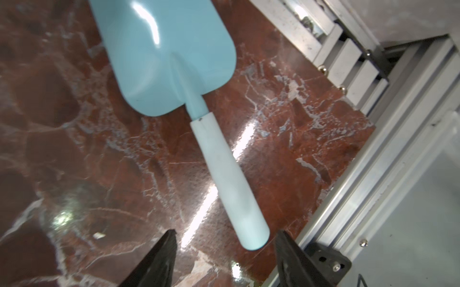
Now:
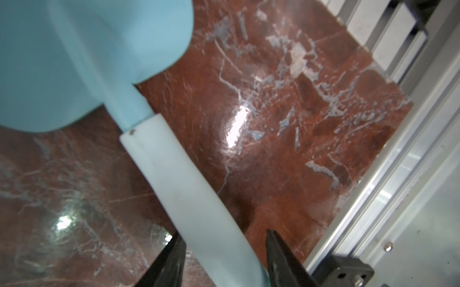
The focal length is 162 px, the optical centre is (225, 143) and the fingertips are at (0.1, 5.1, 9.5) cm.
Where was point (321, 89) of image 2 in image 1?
[307, 109]
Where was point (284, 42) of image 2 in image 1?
[285, 79]
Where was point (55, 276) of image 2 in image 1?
[125, 209]
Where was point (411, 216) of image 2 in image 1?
[382, 219]
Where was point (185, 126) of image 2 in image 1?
[222, 122]
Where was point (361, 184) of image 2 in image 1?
[338, 183]
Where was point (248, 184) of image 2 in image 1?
[255, 167]
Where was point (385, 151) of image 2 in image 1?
[356, 159]
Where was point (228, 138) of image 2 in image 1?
[245, 133]
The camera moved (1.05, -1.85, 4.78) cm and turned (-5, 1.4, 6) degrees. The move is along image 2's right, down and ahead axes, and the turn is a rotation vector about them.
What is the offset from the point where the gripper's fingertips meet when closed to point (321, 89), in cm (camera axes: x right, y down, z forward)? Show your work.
Same point in image 1: (307, 109)
Lens distortion: small
Corrected for the turn = (307, 109) rotated by (5, -1.4, -6) degrees = (299, 86)
Shift in x = 299 - 321 = -22 px
Pixels from centre = 299 - 225 = 74 px
Depth = (focal length * move right - pixels from centre * move ahead) / shift = (162 * 1.05 - 74 * 4.78) / (-22) = (170.1 - 353.72) / (-22) = -183.62 / (-22) = 8.3 cm
Right of the camera: about 4.9 cm
Down from the camera: about -2.6 cm
Offset = (right, down, depth) - fingertips = (4.9, -2.6, 8.3) - (0.1, 5.1, 9.5) = (4.8, -7.7, -1.2) cm
Would the fingertips close on that exact spot? no
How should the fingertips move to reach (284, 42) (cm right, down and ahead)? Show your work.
Same point in image 1: (285, 79)
Lens distortion: small
Corrected for the turn = (285, 79) rotated by (5, -1.4, -6) degrees = (275, 57)
Shift in y = 57 - 42 = 15 px
Pixels from centre = 57 - 143 = -86 px
Depth = (focal length * move down - pixels from centre * move ahead) / shift = (162 * (-1.85) - (-86) * 4.78) / 15 = (-299.7 - (-411.08)) / 15 = 111.38 / 15 = 7.4 cm
Right of the camera: about 2.7 cm
Down from the camera: about -4.4 cm
Offset = (right, down, depth) - fingertips = (2.7, -4.4, 7.4) - (0.1, 5.1, 9.5) = (2.6, -9.5, -2.1) cm
Would the fingertips close on that exact spot? no
